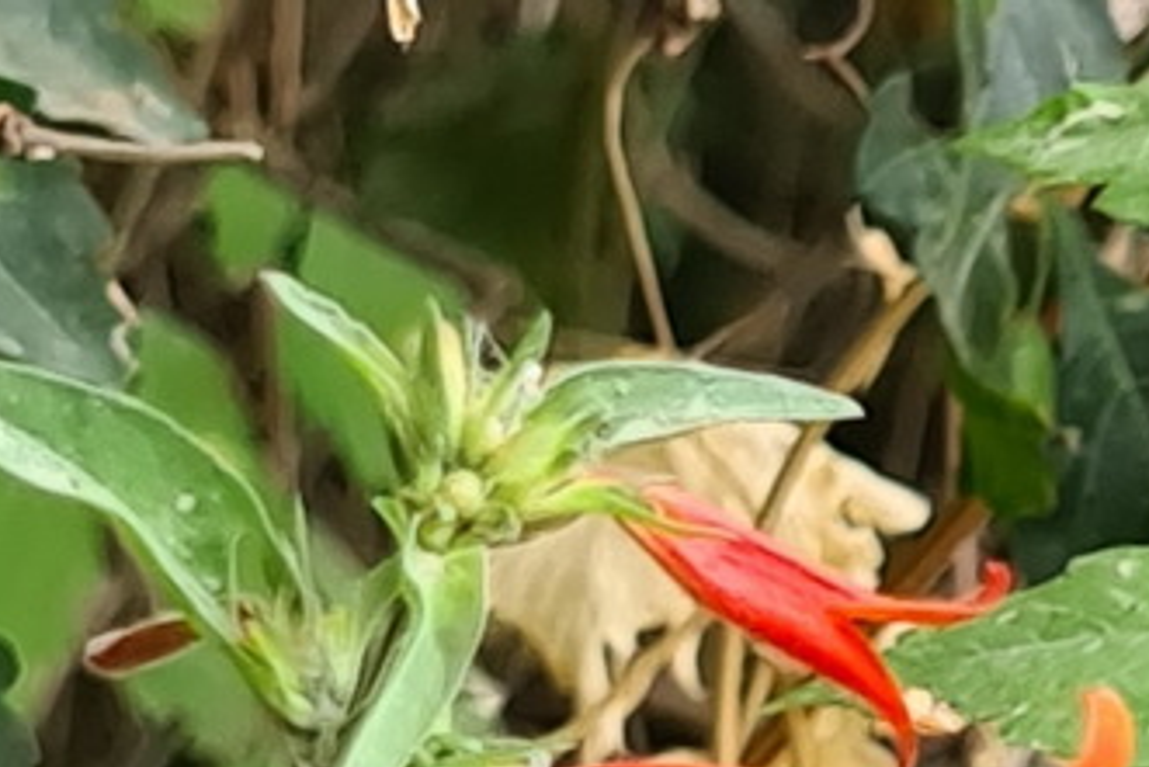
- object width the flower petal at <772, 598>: 0.5 cm
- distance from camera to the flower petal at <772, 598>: 19.8 cm
